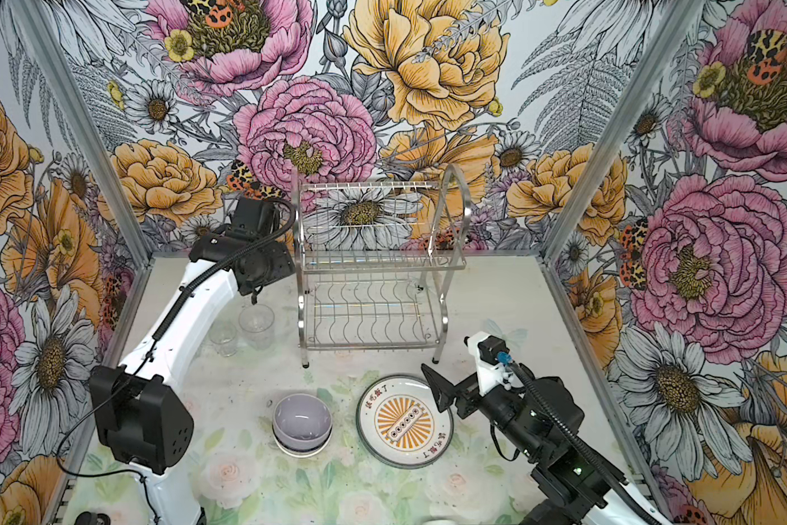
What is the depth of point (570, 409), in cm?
53.9
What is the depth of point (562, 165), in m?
1.082
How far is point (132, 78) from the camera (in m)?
0.908
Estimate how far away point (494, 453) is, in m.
0.873
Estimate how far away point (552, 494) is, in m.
0.560
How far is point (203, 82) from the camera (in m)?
0.921
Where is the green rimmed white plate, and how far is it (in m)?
(433, 459), 0.837 m
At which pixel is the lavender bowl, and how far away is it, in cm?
(302, 421), 86.6 cm
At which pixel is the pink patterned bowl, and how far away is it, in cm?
(310, 453), 81.2 cm
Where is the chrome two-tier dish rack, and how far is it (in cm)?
(382, 255), 129.7 cm
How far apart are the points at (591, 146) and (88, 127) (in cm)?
118.3
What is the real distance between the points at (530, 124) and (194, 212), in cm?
87.7
